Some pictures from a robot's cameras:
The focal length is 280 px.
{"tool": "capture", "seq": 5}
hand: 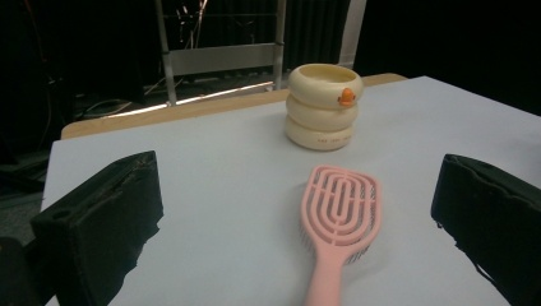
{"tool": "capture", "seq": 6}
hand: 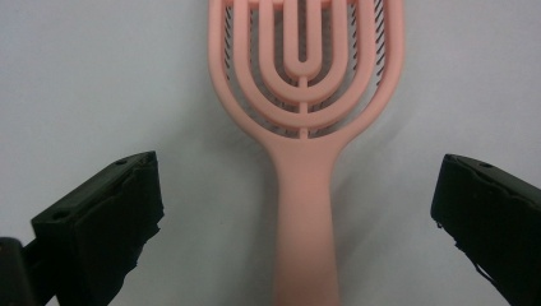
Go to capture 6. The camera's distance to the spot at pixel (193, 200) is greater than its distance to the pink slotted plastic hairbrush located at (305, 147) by three centimetres.
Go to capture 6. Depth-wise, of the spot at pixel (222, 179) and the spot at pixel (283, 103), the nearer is the spot at pixel (283, 103).
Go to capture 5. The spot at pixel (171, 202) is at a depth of twenty-nine centimetres.
